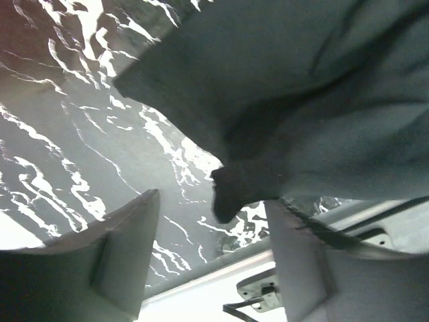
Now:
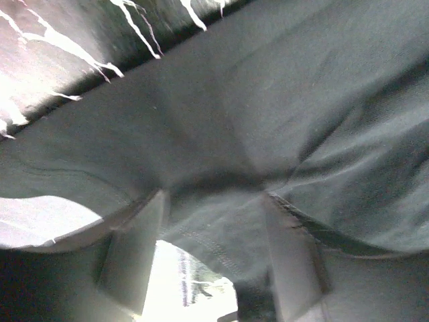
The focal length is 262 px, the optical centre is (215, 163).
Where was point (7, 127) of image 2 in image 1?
[104, 77]
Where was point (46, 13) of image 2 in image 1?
[131, 14]
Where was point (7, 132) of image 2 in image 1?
[104, 81]
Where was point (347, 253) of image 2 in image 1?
on the gripper
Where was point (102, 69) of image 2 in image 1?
[154, 41]
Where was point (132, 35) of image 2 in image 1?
[168, 21]
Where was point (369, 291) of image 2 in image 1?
on the gripper
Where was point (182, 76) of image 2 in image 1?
[194, 43]
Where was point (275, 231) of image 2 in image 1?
on the gripper
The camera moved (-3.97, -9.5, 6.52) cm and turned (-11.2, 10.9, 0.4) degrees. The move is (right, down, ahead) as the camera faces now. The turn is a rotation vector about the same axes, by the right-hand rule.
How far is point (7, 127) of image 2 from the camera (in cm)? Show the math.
Same point in image 1: (104, 77)
Lens distortion: small
Corrected for the turn = (104, 77) rotated by (11.2, -10.9, -0.4) degrees = (23, 2)
Disparity in y = 2 - 127 = -125 px
Pixels from centre = 2 - 163 = -161 px
Depth = (focal length × move down - pixels from centre × move ahead) / disparity = (262 × (-9.5) - (-161) × 6.52) / (-125) = (-2489 - (-1049.72)) / (-125) = -1439.28 / (-125) = 11.5 cm
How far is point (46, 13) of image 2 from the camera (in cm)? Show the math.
Same point in image 1: (131, 14)
Lens distortion: small
Corrected for the turn = (131, 14) rotated by (11.2, -10.9, -0.4) degrees = (51, -82)
Disparity in y = -82 - 13 = -95 px
Pixels from centre = -82 - 163 = -245 px
Depth = (focal length × move down - pixels from centre × move ahead) / disparity = (262 × (-9.5) - (-245) × 6.52) / (-95) = (-2489 - (-1597.4)) / (-95) = -891.6 / (-95) = 9.4 cm
